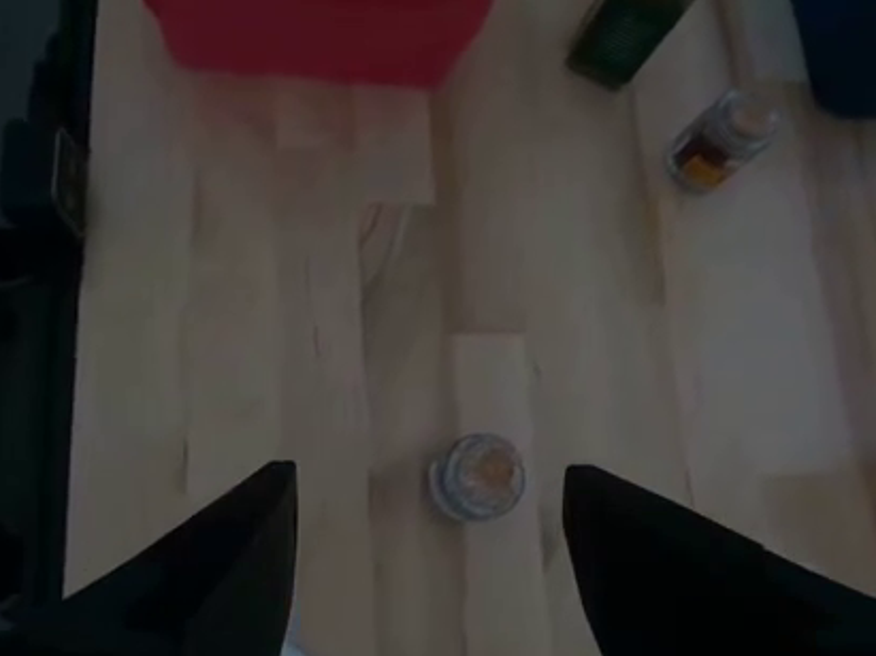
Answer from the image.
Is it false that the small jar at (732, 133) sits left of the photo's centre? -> yes
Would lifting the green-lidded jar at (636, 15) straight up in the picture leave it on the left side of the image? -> no
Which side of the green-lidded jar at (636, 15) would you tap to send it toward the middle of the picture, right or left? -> right
